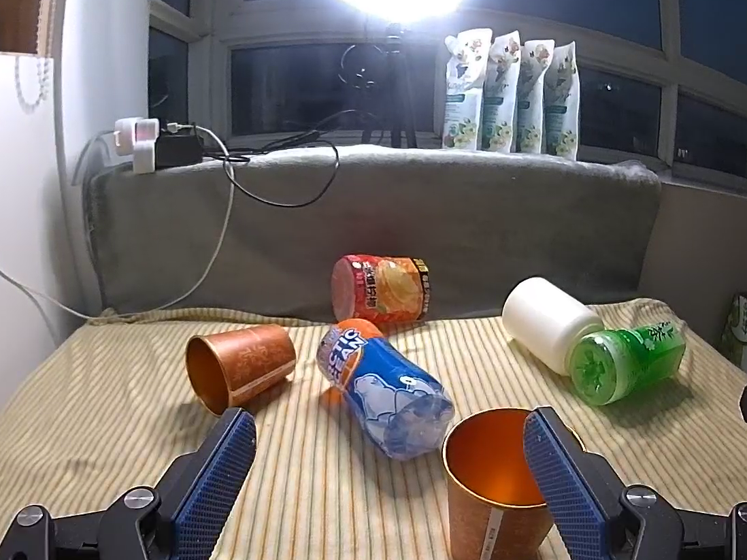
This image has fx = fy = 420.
If I'm looking into the lens and want the green bottle at <611, 365> moved next to the red-orange cup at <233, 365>, do I move it to my left or right? -> right
If the red-orange cup swapped spots with whatever lies at the centre of the frame, would the red-orange cup head right or left? -> right
